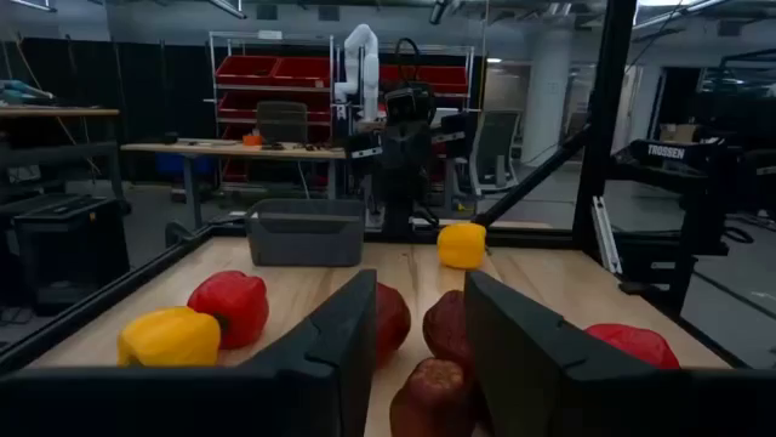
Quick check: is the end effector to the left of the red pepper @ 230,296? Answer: no
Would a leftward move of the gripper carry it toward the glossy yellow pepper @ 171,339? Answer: yes
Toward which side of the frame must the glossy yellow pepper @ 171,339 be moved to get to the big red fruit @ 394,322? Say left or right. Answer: right
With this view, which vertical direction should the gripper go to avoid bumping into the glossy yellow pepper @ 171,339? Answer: up
